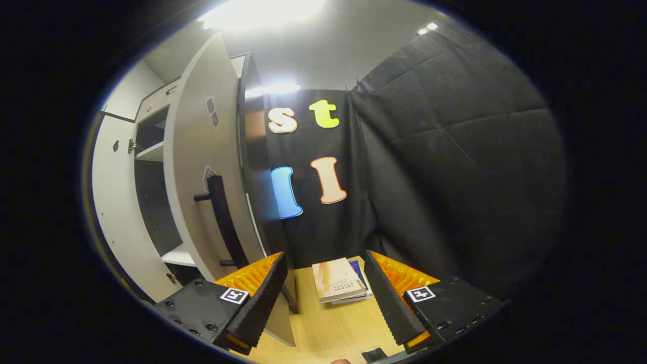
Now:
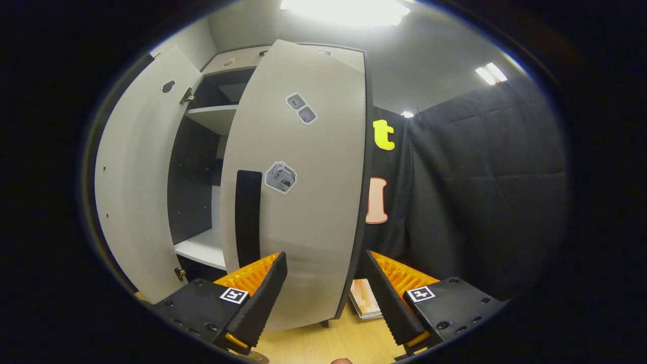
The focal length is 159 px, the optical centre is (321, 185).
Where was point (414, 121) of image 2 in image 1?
[355, 92]
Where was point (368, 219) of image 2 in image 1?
[324, 200]
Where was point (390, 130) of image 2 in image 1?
[332, 108]
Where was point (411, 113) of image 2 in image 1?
[351, 85]
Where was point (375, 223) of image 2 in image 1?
[334, 202]
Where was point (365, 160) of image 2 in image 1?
[239, 155]
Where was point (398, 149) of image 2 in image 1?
[345, 124]
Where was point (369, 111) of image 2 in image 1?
[239, 110]
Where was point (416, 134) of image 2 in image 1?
[359, 104]
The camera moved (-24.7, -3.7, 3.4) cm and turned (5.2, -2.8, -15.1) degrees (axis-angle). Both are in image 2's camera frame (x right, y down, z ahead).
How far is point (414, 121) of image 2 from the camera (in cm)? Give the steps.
In image 1: (355, 92)
Lens distortion: too large to triangulate
Depth ≈ 104.1 cm
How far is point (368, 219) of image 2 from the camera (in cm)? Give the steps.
In image 1: (324, 200)
Lens distortion: too large to triangulate
Depth ≈ 88.5 cm
